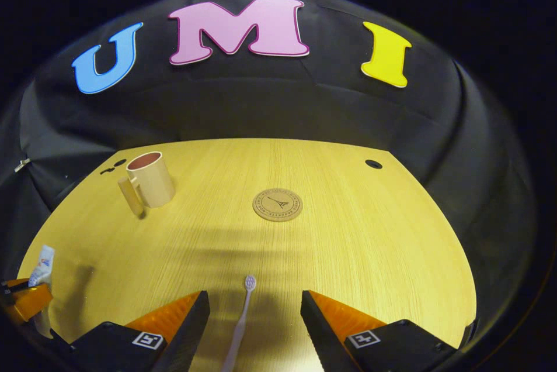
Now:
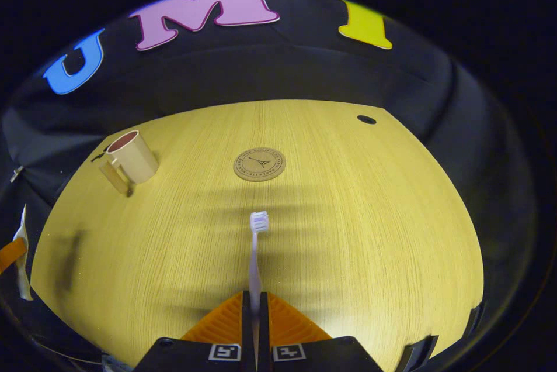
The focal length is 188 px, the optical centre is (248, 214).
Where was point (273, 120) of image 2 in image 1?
[289, 161]
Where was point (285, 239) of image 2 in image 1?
[303, 277]
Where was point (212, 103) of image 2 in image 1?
[230, 135]
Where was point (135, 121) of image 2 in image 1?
[152, 141]
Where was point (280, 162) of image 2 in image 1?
[297, 205]
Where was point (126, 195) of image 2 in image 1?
[139, 216]
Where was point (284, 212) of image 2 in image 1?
[301, 253]
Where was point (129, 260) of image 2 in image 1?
[139, 285]
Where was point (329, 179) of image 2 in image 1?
[342, 222]
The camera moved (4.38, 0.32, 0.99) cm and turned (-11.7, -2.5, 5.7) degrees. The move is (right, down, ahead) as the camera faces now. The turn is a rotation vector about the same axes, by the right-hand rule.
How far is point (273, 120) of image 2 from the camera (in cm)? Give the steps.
Match in image 1: (289, 161)
Lens distortion: too large to triangulate
Depth by eye ≈ 39.8 cm
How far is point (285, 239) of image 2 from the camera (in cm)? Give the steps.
Match in image 1: (303, 277)
Lens distortion: too large to triangulate
Depth by eye ≈ 23.1 cm
